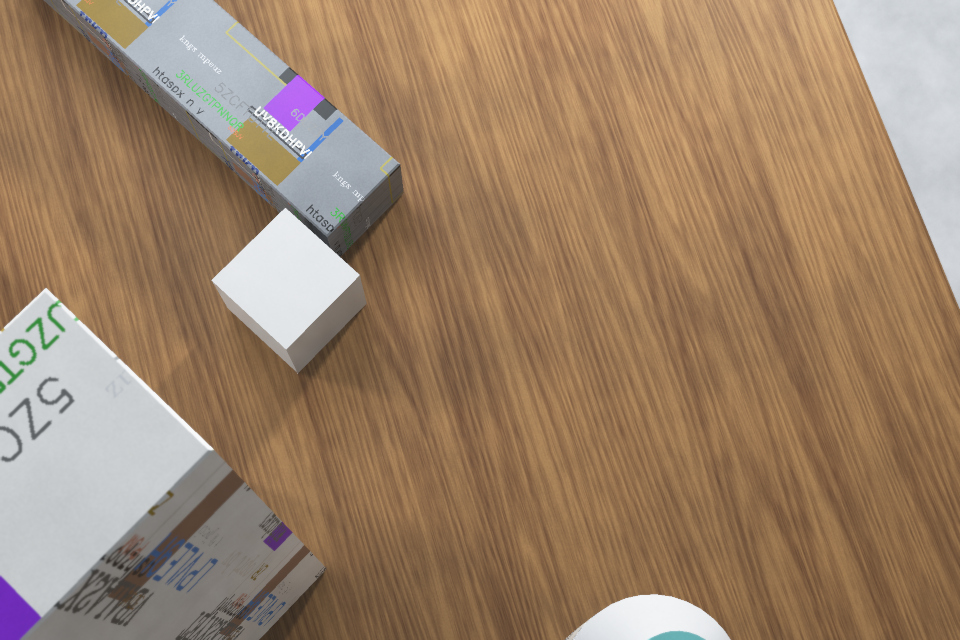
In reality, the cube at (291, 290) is 2.2 inches wide.
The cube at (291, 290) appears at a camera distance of 23.9 inches.
